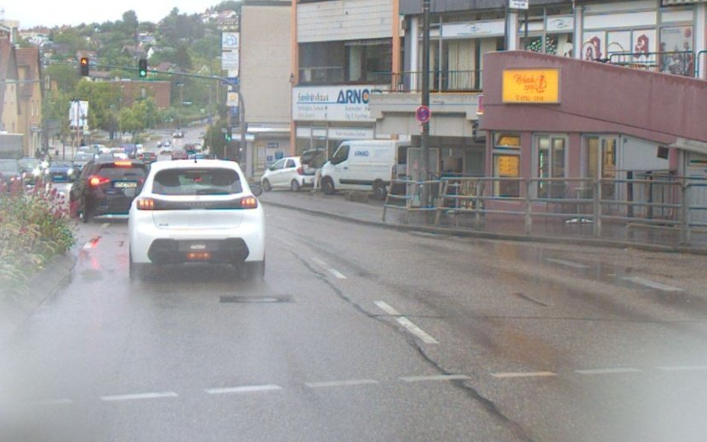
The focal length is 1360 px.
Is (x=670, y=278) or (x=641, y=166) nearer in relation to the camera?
(x=670, y=278)

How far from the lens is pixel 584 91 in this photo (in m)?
28.8

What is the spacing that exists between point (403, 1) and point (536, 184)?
66.4 feet

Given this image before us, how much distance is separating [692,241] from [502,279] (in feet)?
19.5

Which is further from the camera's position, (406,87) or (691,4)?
(406,87)

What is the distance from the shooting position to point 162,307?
14196mm

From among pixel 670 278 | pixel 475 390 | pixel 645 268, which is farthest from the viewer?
pixel 645 268

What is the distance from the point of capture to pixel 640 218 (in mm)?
27981

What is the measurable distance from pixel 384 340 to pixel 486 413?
3321 mm

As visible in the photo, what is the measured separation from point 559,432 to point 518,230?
2278 cm

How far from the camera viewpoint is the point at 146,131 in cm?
1564

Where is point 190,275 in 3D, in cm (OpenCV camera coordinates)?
(-190, 61, 1585)

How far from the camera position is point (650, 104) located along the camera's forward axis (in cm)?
2764

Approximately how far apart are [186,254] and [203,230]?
35 centimetres

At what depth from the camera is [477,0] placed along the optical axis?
46.2 meters

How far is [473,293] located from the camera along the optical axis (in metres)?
15.6

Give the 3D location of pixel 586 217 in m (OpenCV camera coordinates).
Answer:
(4.10, -0.08, 24.37)

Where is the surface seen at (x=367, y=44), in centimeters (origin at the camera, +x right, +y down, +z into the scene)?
(63, -750, 6023)

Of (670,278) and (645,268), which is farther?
(645,268)

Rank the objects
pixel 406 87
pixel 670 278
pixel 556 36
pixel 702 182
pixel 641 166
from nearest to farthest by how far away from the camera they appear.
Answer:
pixel 670 278, pixel 702 182, pixel 641 166, pixel 556 36, pixel 406 87

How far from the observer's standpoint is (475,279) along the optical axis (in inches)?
683

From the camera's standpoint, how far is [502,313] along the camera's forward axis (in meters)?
13.8

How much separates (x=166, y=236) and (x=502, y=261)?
6.42 meters
